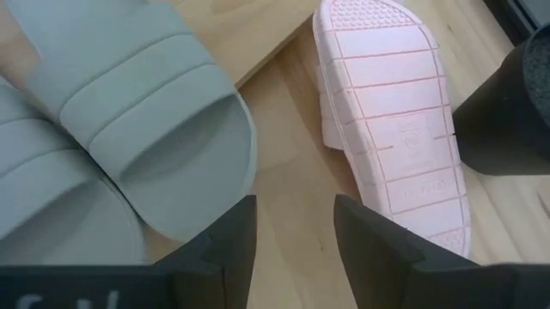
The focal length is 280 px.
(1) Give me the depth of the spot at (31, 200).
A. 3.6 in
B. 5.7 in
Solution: B
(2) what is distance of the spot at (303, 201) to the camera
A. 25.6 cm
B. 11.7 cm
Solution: A
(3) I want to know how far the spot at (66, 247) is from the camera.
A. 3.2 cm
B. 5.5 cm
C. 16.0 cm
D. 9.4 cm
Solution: C
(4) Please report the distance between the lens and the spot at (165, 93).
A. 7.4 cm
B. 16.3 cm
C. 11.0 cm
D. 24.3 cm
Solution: B
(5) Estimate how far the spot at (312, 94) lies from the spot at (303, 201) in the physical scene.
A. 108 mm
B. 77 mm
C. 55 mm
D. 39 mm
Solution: A
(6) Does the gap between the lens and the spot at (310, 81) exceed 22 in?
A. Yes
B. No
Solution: B
